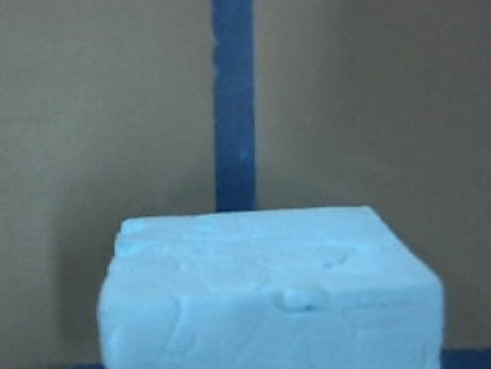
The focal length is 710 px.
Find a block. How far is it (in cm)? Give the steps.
Pixel: (272, 338)
Endpoints: (104, 361), (437, 361)
Size in pixels = 437 - 104 = 333 px
Real size ≈ 5.9 cm
Depth = focal length × real size / size in pixels = 710 × 5.9 / 333 = 12.6 cm
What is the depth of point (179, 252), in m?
0.14
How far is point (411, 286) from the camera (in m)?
0.12
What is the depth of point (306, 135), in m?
0.17
